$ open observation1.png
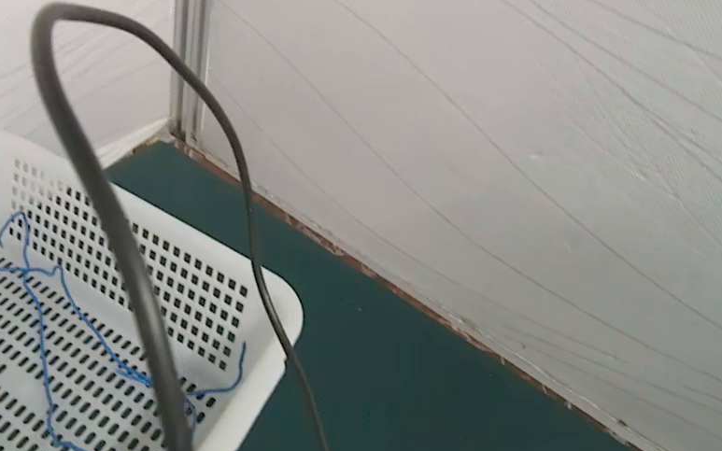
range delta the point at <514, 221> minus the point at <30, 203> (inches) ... 4.0
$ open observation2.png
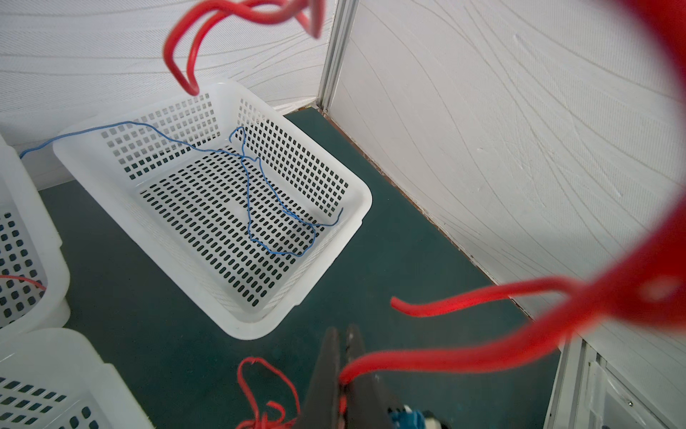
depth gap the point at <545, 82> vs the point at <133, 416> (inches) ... 6.6
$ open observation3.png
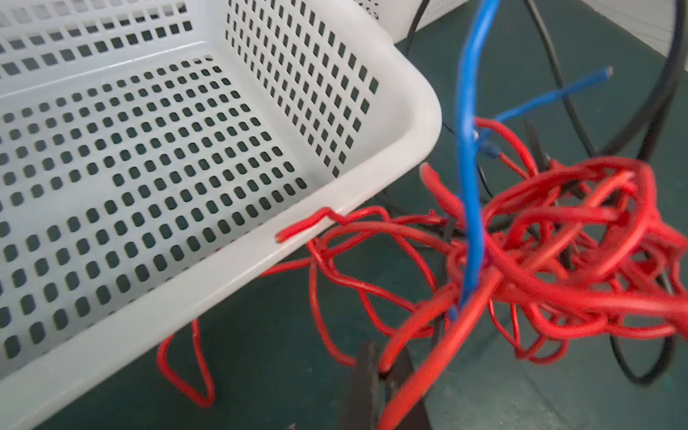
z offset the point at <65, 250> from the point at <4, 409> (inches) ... 4.6
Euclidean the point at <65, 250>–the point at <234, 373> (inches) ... 4.6
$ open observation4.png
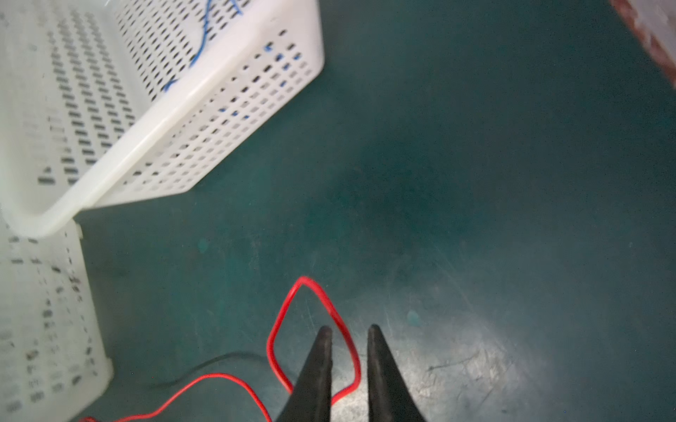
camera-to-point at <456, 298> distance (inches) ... 6.8
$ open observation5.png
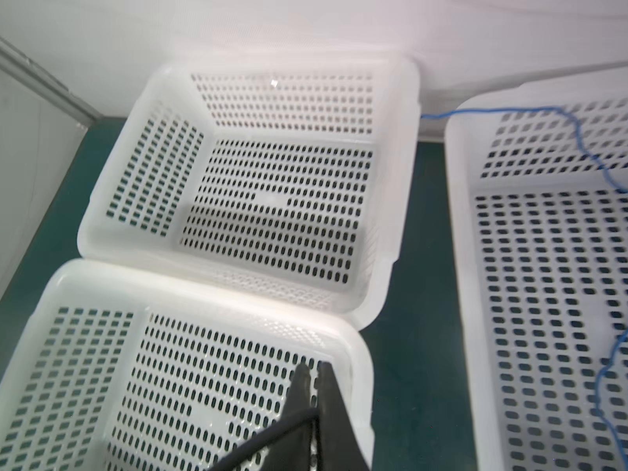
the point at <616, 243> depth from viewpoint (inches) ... 10.1
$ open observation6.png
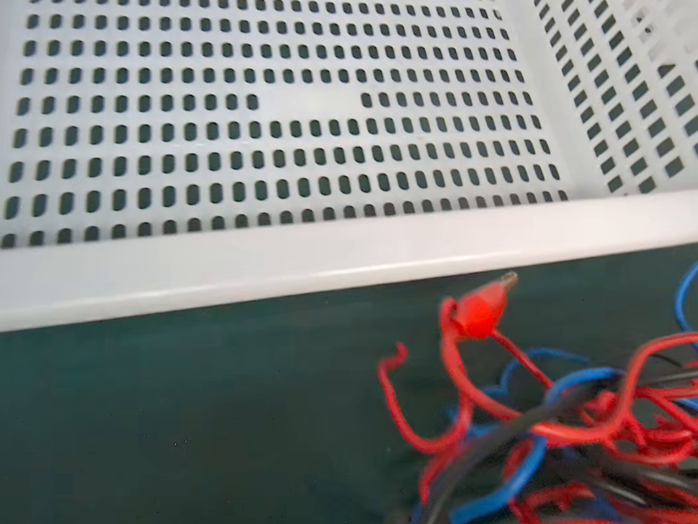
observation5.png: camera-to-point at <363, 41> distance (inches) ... 10.4
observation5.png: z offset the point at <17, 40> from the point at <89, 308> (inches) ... 3.5
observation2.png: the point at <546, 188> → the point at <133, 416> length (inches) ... 23.0
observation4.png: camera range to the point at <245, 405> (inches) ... 8.3
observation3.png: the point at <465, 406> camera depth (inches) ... 7.6
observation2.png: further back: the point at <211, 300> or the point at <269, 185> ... point at <269, 185>
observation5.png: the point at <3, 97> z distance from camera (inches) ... 17.2
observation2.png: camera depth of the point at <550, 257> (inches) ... 17.5
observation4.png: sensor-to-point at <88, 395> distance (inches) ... 8.9
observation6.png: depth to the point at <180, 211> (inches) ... 7.9
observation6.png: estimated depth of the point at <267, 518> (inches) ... 6.3
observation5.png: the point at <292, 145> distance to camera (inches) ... 15.3
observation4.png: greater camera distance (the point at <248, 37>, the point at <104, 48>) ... point at <104, 48>
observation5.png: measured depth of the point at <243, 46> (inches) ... 12.1
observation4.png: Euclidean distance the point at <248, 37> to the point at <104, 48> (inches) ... 11.9
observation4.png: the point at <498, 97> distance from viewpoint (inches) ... 7.0
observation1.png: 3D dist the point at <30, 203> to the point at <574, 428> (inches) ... 19.2
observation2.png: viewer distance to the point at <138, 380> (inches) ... 10.7
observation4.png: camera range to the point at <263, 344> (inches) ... 8.3
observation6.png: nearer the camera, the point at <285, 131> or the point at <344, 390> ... point at <344, 390>
